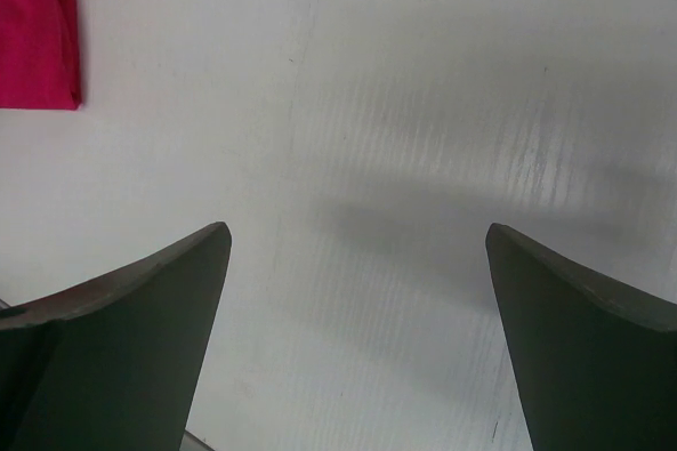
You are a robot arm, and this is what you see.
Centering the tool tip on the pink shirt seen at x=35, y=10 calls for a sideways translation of 21 cm to the left.
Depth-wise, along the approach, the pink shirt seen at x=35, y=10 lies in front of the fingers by 19 cm.
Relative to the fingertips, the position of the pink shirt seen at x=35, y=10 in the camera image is higher.
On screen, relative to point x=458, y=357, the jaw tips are higher.
